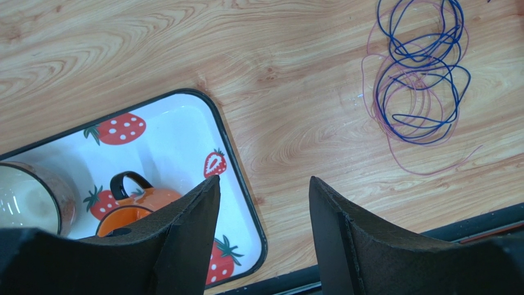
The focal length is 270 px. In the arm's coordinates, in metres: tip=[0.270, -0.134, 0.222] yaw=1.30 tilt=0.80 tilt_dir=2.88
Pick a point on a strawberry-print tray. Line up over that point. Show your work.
Strawberry-print tray: pixel (161, 139)
Where the gripper would land: (266, 152)
Error right in the image ~ -0.143 m
Error up in the image ~ 0.016 m
Image right, in the arm's axes = (cos(yaw), sin(yaw)) = (cos(1.30), sin(1.30)) = (0.267, 0.964)
Image up, in the arm's axes = (-sin(yaw), cos(yaw)) = (-0.964, 0.267)
Move = error right * image right + error up * image up = -0.143 * (0.267, 0.964) + 0.016 * (-0.964, 0.267) = (-0.054, -0.134) m
New position = tip + move = (0.270, -0.134) + (-0.054, -0.134) = (0.216, -0.268) m
Length of the move = sqrt((-0.054)**2 + (-0.134)**2) = 0.144 m
Lined up to begin with (within 0.02 m)? 0.144 >= 0.02, so no
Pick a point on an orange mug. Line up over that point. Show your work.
Orange mug: pixel (139, 206)
Where the gripper would land: (266, 152)
Error right in the image ~ -0.133 m
Error up in the image ~ -0.051 m
Image right, in the arm's axes = (cos(yaw), sin(yaw)) = (cos(1.30), sin(1.30)) = (0.267, 0.964)
Image up, in the arm's axes = (-sin(yaw), cos(yaw)) = (-0.964, 0.267)
Move = error right * image right + error up * image up = -0.133 * (0.267, 0.964) + (-0.051) * (-0.964, 0.267) = (0.014, -0.142) m
New position = tip + move = (0.270, -0.134) + (0.014, -0.142) = (0.284, -0.276) m
Length of the move = sqrt(0.014**2 + (-0.142)**2) = 0.143 m
Lined up to begin with (within 0.02 m)? 0.143 >= 0.02, so no
